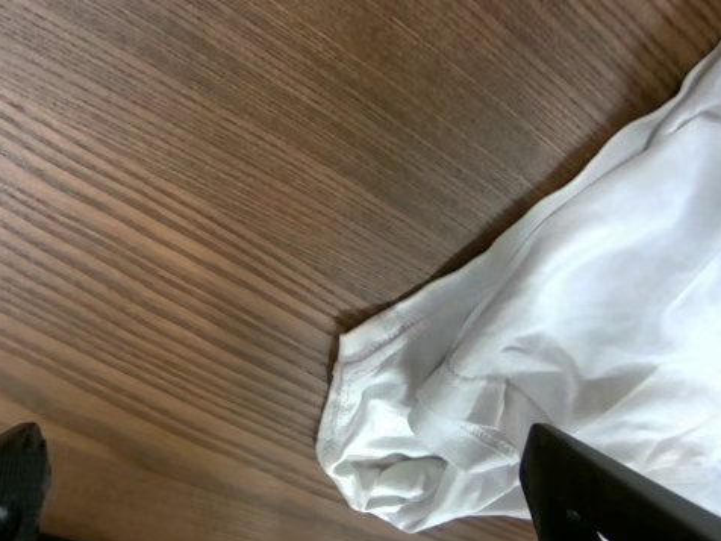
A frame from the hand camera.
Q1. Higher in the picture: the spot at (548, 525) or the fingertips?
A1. the fingertips

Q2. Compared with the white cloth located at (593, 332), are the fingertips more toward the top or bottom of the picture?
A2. bottom

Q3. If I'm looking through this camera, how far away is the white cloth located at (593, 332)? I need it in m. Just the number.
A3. 0.22

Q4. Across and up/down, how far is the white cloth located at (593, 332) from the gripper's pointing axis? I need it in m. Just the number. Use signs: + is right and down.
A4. (0.14, 0.05)

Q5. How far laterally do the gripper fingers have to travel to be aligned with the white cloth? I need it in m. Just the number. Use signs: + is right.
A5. 0.14

